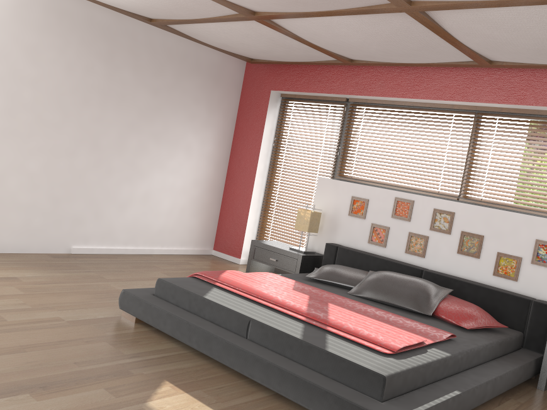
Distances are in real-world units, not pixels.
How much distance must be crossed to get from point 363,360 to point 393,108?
3.43 m

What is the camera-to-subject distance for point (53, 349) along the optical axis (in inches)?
122

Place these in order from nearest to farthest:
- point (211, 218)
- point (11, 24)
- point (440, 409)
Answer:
point (440, 409)
point (11, 24)
point (211, 218)

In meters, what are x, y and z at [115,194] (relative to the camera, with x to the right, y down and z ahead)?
(-1.65, -0.11, 5.87)

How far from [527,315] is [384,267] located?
1.29 metres

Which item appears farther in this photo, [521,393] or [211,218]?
[211,218]

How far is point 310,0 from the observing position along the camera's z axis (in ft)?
12.1

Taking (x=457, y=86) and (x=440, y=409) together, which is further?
(x=457, y=86)

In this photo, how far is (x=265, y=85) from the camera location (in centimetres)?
665

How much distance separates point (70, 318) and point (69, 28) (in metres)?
2.89

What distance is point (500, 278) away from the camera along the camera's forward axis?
4586mm

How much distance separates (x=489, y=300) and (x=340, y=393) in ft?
7.41

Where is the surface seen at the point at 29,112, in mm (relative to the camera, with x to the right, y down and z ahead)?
(-2200, -834, 5075)

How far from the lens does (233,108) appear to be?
6.86m

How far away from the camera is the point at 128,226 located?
6.06 metres

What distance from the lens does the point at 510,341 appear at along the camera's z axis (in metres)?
4.01

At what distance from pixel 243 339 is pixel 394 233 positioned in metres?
2.45

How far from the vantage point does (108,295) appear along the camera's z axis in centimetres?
437

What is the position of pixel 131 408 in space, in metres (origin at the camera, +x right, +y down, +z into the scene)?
(-0.65, 0.93, 2.57)

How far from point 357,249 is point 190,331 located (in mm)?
2541

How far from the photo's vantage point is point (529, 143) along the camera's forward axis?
4.76 metres

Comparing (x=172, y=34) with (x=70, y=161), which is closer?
(x=70, y=161)

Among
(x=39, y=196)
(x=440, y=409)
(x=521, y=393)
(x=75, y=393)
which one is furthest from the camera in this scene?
(x=39, y=196)
